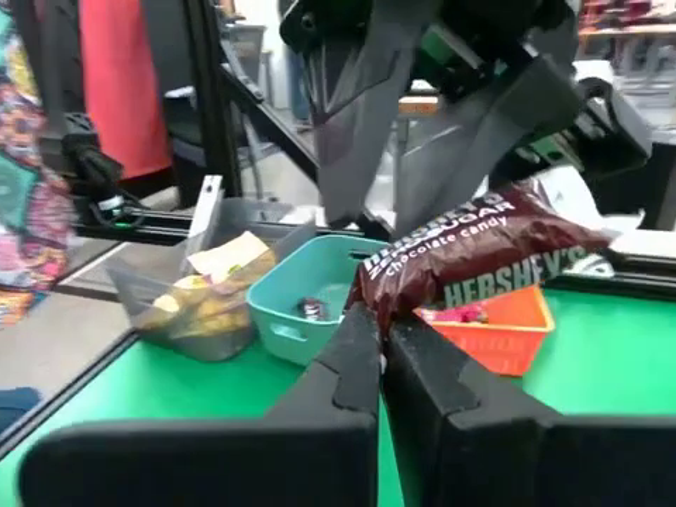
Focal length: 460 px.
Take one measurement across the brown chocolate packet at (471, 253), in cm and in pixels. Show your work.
Actual span ≈ 2.2 cm
Edge pixels: (455, 209), (487, 298)
Apparent span = √((487 − 455)² + (298 − 209)²) = 95 px
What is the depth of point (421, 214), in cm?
14.0
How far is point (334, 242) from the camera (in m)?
0.499
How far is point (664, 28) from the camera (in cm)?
380.5
